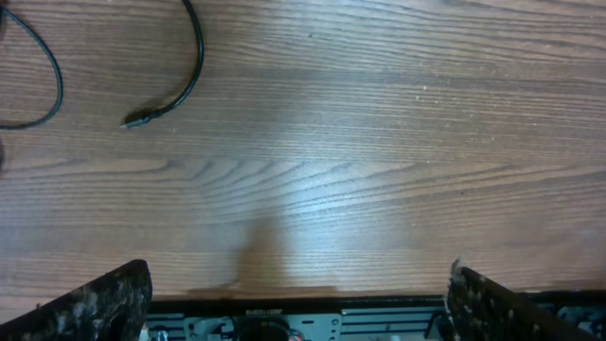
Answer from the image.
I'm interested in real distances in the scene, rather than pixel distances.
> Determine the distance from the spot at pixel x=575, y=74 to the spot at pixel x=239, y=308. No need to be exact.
Going straight from the spot at pixel x=575, y=74 to the spot at pixel x=239, y=308 covers 437 millimeters.
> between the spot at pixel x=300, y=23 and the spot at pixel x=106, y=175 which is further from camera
Seen from the camera, of the spot at pixel x=300, y=23 and the spot at pixel x=106, y=175 the further one is the spot at pixel x=106, y=175.
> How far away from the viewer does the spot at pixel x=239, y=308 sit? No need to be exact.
Relative to the camera, the spot at pixel x=239, y=308 sits at a depth of 381 millimeters.
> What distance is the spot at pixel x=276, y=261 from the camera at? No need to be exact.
From the lens, the spot at pixel x=276, y=261 is about 377 millimeters away.
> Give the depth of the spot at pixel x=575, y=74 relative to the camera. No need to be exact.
The camera sees the spot at pixel x=575, y=74 at a depth of 288 millimeters.
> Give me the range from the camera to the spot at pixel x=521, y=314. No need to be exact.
The distance between the lens and the spot at pixel x=521, y=314 is 66 millimeters.
